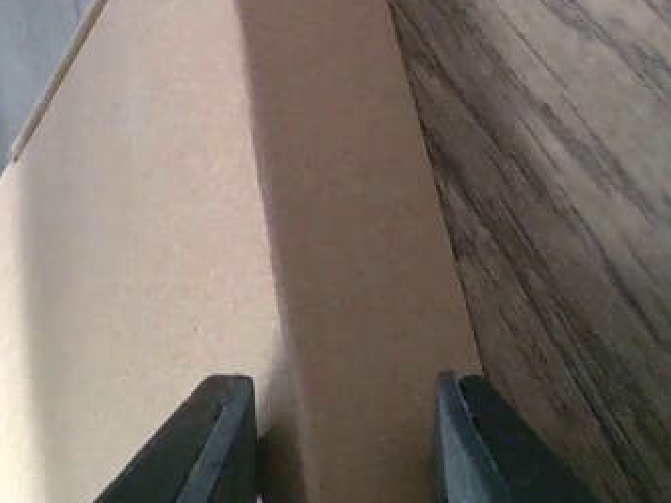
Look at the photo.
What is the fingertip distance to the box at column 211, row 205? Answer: 3.7 cm
